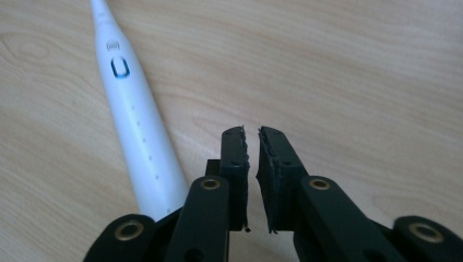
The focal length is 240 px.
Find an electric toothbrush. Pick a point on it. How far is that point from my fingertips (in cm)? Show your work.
Where the fingertips would meet: pixel (249, 144), depth ≈ 11.2 cm
Electric toothbrush: pixel (133, 117), depth ≈ 13.3 cm
Forward = object depth − fingertip depth = 13.3 − 11.2 = 2.1 cm
Right of the fingertips ≈ -6.3 cm
Down from the fingertips ≈ -1.4 cm
Distance = √(forward² + right² + down²) = √(2.1² + (-6.3)² + (-1.4)²) = 6.8 cm
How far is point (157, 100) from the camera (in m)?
0.15
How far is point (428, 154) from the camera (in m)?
0.14
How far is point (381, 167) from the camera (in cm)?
13.4
